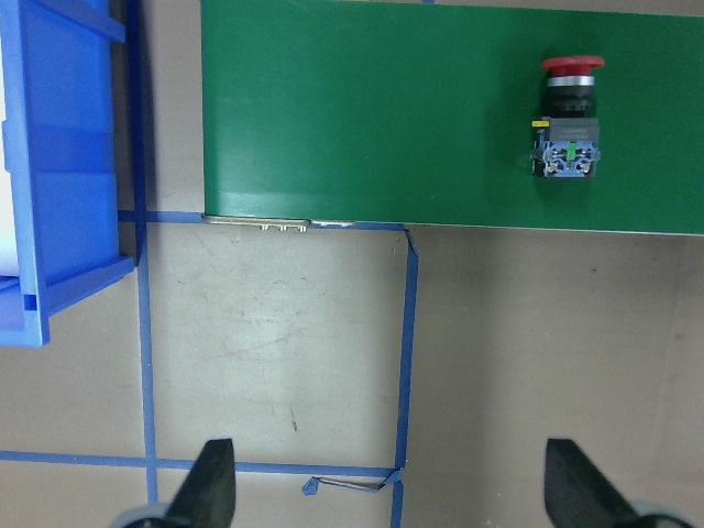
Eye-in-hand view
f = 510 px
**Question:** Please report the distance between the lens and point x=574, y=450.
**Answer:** Looks like 13.5 cm.

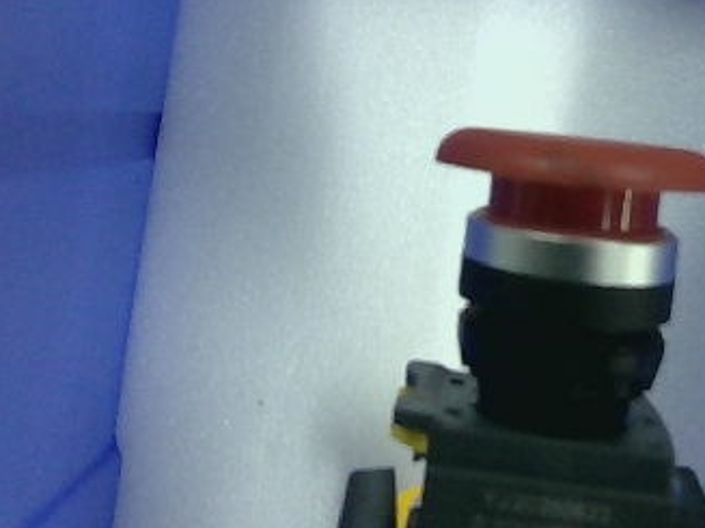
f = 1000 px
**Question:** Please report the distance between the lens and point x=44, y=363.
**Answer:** Looks like 20.8 cm.

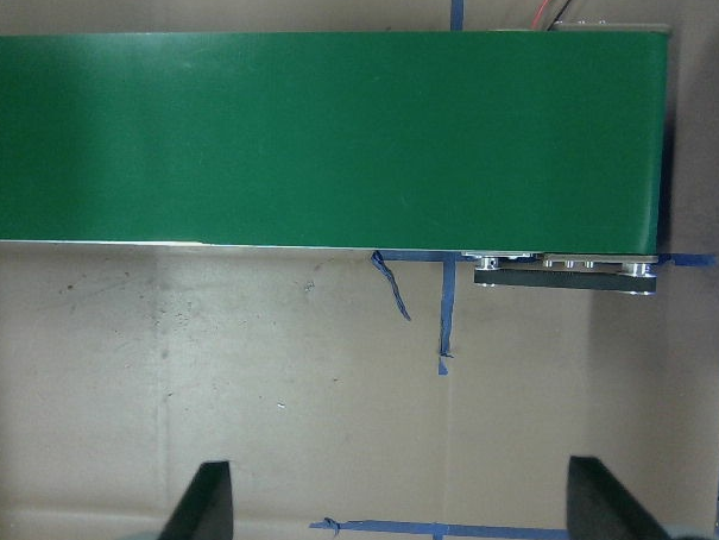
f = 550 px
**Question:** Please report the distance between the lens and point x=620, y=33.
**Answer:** Looks like 37.2 cm.

